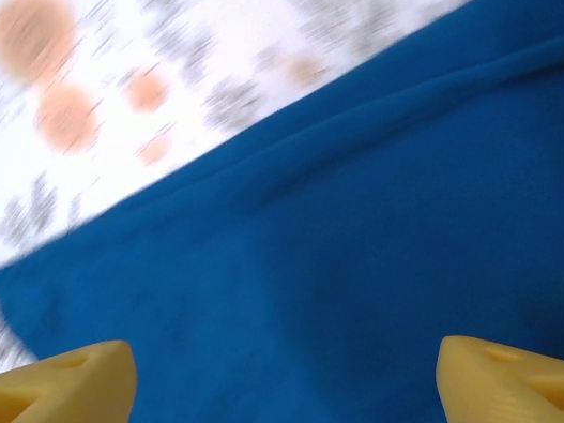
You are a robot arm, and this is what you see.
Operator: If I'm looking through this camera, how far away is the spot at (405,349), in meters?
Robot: Roughly 0.175 m.
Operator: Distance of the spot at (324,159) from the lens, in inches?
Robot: Approximately 6.8 in.
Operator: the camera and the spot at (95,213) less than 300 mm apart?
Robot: Yes
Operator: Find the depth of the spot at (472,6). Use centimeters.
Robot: The depth is 16.8 cm.
